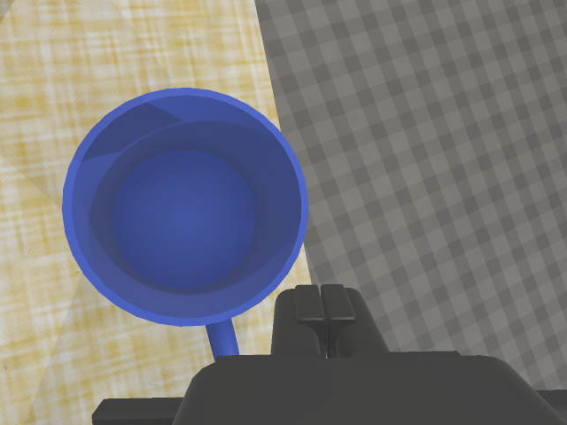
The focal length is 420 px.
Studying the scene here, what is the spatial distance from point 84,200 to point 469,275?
263mm

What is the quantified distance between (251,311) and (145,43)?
0.18 m

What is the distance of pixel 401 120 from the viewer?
301 mm

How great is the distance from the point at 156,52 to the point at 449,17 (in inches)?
8.68

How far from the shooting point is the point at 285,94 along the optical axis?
0.28 metres

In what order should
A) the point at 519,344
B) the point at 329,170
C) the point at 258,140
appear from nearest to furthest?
1. the point at 258,140
2. the point at 329,170
3. the point at 519,344

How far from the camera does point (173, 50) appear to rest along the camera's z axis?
0.859 feet

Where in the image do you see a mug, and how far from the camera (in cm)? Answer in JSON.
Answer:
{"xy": [185, 209], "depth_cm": 25.3}

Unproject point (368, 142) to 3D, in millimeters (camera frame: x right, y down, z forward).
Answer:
(60, -50, 293)

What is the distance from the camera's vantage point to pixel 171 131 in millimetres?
209

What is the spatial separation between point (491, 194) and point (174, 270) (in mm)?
240

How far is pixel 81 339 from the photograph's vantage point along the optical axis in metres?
0.24

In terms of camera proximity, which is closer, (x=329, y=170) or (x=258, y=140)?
(x=258, y=140)

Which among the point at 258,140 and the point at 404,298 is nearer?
the point at 258,140

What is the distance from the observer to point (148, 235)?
0.811 ft

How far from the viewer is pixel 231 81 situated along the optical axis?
270 mm

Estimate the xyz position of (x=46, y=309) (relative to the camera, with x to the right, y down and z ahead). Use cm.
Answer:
(-13.3, 5.4, 23.5)

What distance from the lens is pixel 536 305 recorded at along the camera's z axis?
32.0 cm
